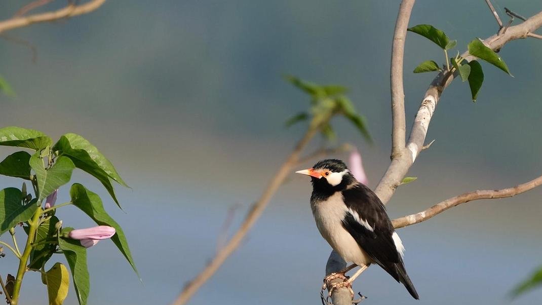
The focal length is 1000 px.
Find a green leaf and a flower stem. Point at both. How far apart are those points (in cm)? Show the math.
Green leaf: at (101, 217), depth: about 115.1 cm
Flower stem: at (18, 286), depth: about 109.0 cm
Gap in the image plane: about 10.6 cm
Depth gap = 115.1 - 109.0 = 6.1 cm
Distance = sqrt(gap in the image plane^2 + depth gap^2) = sqrt(10.6^2 + 6.1^2) = 12.2 cm
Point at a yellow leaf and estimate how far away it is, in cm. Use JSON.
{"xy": [56, 295], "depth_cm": 118.0}
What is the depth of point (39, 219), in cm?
114.8
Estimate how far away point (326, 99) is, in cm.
80.6
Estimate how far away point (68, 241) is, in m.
1.138
